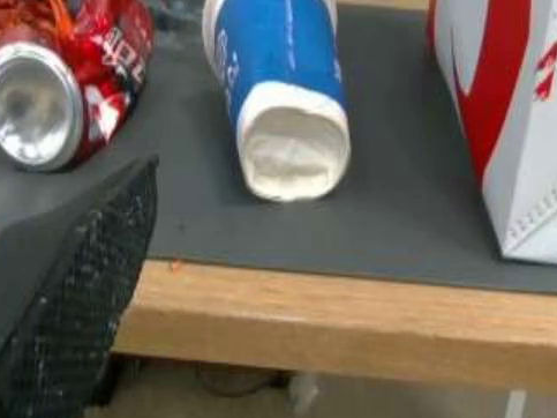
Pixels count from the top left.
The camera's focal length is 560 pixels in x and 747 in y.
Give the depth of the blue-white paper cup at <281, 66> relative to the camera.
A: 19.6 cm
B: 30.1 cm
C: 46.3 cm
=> B
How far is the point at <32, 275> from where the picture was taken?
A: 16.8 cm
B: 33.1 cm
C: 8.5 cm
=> C
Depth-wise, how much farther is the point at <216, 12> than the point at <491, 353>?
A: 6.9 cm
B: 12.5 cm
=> B
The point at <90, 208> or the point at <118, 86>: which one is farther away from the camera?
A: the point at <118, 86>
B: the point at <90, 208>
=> A
